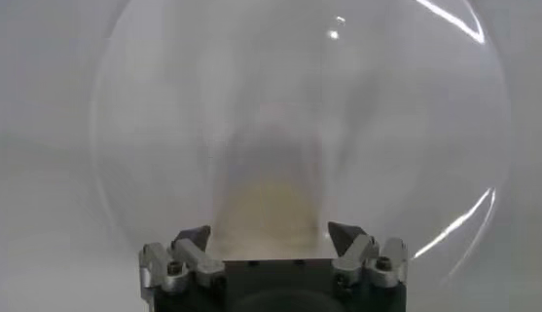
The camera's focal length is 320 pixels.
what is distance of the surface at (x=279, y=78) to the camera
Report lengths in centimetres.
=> Around 26.8cm
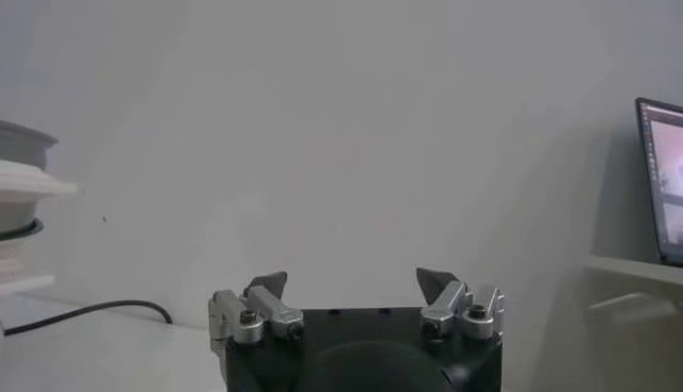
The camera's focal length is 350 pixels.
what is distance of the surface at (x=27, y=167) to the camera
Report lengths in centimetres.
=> Around 21.3cm
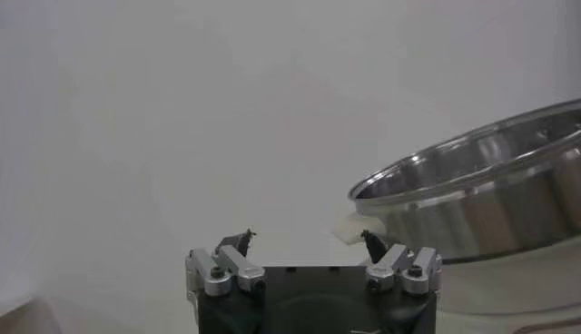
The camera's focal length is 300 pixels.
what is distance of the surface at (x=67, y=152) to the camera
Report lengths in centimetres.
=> Around 59.6cm
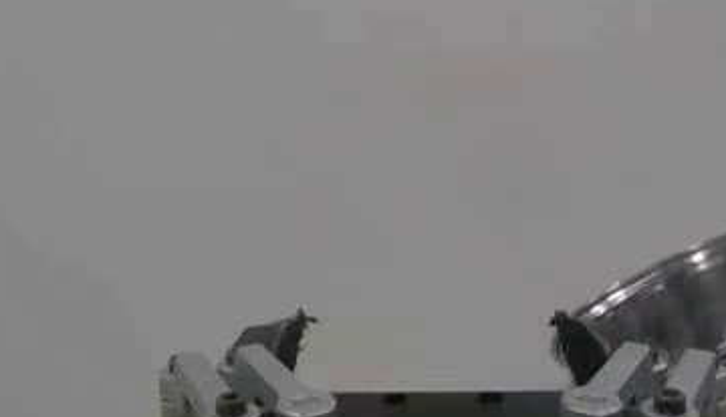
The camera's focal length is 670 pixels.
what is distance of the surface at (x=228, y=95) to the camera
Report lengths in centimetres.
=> Around 64.7cm
